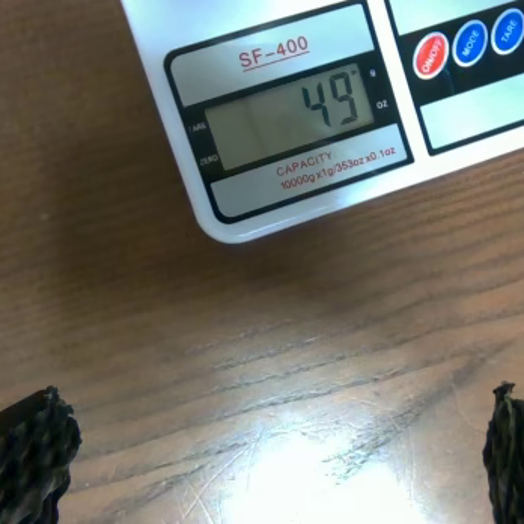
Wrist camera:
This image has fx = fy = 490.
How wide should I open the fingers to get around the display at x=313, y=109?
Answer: about 0.019 metres
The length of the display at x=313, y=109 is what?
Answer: about 0.050 metres
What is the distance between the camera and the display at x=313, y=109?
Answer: about 0.154 metres
